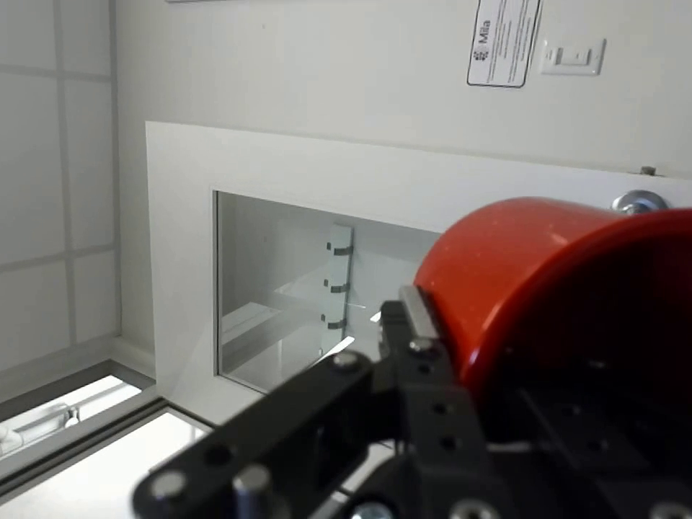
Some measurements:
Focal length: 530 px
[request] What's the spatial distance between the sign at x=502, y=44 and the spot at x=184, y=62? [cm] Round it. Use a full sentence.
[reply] From the sign at x=502, y=44 to the spot at x=184, y=62 it is 114 centimetres.
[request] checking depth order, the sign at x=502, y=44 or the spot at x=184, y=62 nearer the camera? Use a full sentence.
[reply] The nearer to the camera, of the sign at x=502, y=44 and the spot at x=184, y=62, is the sign at x=502, y=44.
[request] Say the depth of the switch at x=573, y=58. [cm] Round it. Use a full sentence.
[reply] In camera coordinates, the switch at x=573, y=58 has a depth of 124 centimetres.
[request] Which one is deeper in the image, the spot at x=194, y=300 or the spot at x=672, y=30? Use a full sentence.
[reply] Given the spot at x=672, y=30 and the spot at x=194, y=300, the farther one from the lens is the spot at x=194, y=300.
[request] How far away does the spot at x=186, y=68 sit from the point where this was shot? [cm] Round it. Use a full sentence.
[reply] From where the picture was taken, the spot at x=186, y=68 is about 189 centimetres away.
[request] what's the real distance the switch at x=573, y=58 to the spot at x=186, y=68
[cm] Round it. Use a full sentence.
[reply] The 3D distance between the switch at x=573, y=58 and the spot at x=186, y=68 comes to 130 centimetres.
